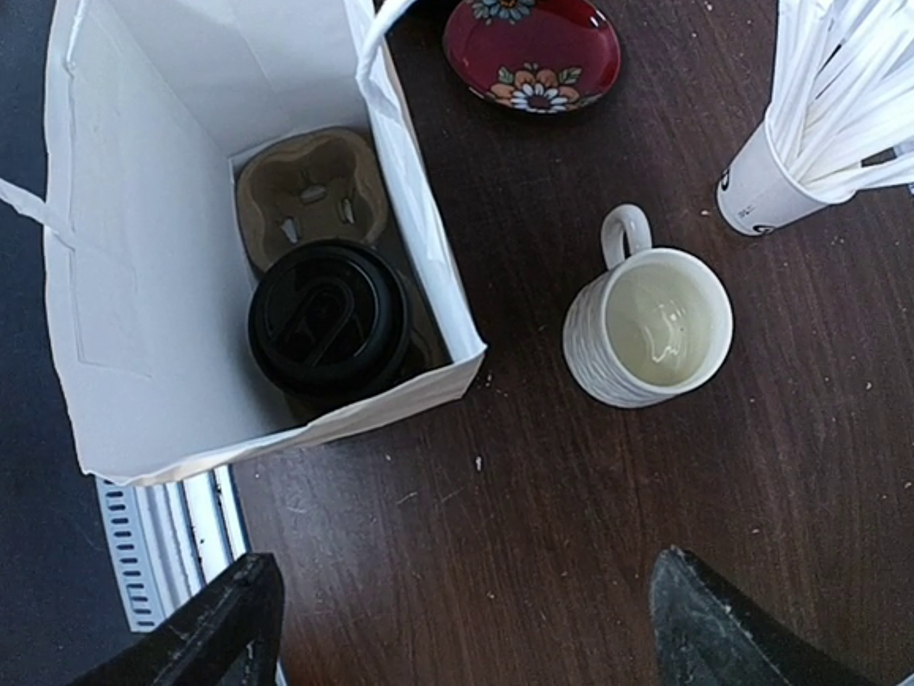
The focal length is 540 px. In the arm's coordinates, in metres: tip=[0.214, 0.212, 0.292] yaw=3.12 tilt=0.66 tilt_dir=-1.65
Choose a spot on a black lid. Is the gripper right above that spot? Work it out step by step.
Black lid: pixel (329, 323)
Spot straight below the gripper: (450, 478)
Error right in the picture ≈ -0.061 m
Error up in the picture ≈ 0.087 m
Picture right, in the arm's axes = (cos(yaw), sin(yaw)) = (cos(3.12), sin(3.12)) = (-1.000, 0.022)
Picture up, in the arm's axes = (-sin(yaw), cos(yaw)) = (-0.022, -1.000)
Move = error right × picture right + error up × picture up = -0.061 × (-1.000, 0.022) + 0.087 × (-0.022, -1.000) = (0.059, -0.088) m
Goal = tip + move = (0.214, 0.212) + (0.059, -0.088) = (0.273, 0.124) m
Distance to move = √(0.059² + (-0.088)²) = 0.106 m
Lined up (within 0.02 m)? 0.106 ≥ 0.02, so no
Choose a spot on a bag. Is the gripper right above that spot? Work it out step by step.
Bag: pixel (206, 45)
Spot straight below the gripper: (450, 478)
Error right in the picture ≈ -0.128 m
Error up in the picture ≈ 0.223 m
Picture right, in the arm's axes = (cos(yaw), sin(yaw)) = (cos(3.12), sin(3.12)) = (-1.000, 0.022)
Picture up, in the arm's axes = (-sin(yaw), cos(yaw)) = (-0.022, -1.000)
Move = error right × picture right + error up × picture up = -0.128 × (-1.000, 0.022) + 0.223 × (-0.022, -1.000) = (0.123, -0.226) m
Goal = tip + move = (0.214, 0.212) + (0.123, -0.226) = (0.337, -0.014) m
Distance to move = √(0.123² + (-0.226)²) = 0.257 m
Lined up (within 0.02 m)? 0.257 ≥ 0.02, so no
